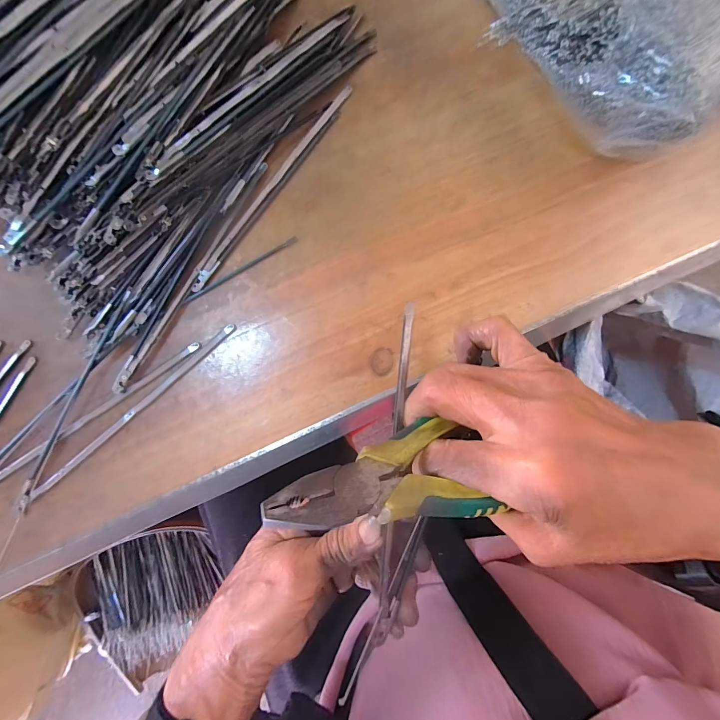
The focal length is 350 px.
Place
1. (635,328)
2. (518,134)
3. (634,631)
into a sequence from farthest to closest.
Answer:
(635,328) > (518,134) > (634,631)

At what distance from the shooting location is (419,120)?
269mm

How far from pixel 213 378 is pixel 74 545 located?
146 millimetres

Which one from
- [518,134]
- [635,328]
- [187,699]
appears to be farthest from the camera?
[635,328]

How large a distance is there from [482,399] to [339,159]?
0.212 m

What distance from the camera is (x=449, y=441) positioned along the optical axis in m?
0.160

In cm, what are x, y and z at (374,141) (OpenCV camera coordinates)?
(1.1, -16.6, 26.4)

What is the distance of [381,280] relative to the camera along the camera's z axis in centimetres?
26.0

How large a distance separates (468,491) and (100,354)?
245mm

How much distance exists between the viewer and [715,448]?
0.497ft

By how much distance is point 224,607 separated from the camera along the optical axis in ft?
0.620

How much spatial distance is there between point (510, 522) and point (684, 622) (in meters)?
0.202

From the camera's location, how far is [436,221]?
0.262 metres

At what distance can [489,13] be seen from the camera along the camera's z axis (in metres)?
0.275

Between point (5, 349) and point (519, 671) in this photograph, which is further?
point (5, 349)

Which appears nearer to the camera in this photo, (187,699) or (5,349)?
(187,699)

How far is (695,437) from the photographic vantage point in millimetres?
156

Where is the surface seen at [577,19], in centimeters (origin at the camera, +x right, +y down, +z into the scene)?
(13.9, -21.7, 22.1)

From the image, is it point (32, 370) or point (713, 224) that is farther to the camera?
point (713, 224)

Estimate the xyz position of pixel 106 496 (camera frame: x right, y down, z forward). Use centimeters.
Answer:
(-17.7, 9.5, 24.3)

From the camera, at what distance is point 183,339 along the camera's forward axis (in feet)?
0.822

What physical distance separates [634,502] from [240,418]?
0.739 ft

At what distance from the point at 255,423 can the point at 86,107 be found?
220mm
